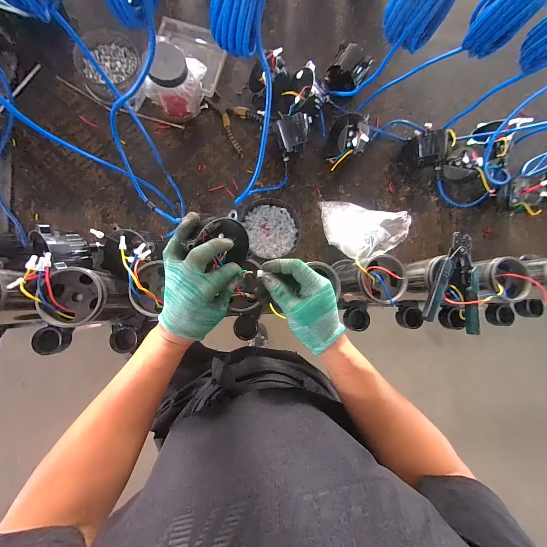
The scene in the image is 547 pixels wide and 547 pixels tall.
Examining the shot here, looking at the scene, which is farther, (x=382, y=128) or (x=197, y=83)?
(x=382, y=128)

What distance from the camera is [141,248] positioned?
0.397 m

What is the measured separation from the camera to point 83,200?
21.64 inches

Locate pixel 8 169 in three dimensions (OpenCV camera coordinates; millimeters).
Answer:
(-569, -224, 521)

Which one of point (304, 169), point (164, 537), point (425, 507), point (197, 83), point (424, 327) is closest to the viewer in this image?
point (164, 537)

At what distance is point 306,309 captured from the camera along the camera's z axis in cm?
31.8

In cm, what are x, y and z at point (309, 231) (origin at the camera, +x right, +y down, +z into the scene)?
(9.4, -10.6, 62.1)

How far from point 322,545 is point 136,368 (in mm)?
266

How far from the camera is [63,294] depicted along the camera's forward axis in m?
0.375

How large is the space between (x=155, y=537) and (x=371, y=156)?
0.779 metres

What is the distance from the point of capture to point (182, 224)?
1.023ft

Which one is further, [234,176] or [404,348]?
[404,348]

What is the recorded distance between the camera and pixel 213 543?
169mm

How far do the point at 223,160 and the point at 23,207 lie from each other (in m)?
0.449

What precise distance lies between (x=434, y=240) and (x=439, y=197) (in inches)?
4.67

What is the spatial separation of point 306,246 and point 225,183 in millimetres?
255

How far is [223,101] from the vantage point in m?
0.608

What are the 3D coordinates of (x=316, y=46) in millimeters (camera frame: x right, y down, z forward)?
(120, -629, 672)

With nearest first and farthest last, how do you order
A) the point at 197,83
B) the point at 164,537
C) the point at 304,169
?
the point at 164,537 → the point at 197,83 → the point at 304,169

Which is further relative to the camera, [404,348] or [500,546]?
[404,348]

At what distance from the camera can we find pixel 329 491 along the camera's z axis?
0.638ft

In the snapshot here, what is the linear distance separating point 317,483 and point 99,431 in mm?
243

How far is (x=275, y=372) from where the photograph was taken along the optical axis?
0.446 m
